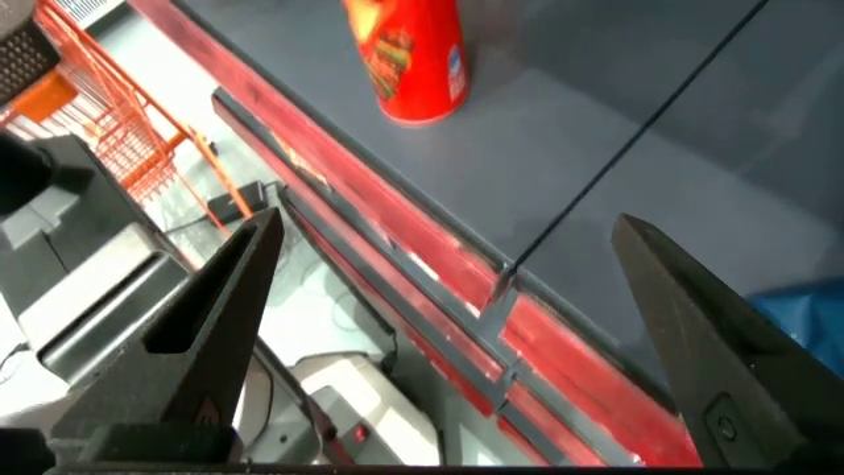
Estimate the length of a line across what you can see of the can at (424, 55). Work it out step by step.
Actual size ≈ 5.9 cm
Endpoints: (365, 65), (463, 49)
Size in the image = √((463 − 365)² + (65 − 49)²) = 99 px
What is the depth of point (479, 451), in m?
1.060
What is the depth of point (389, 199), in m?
0.285
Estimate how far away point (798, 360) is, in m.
0.072
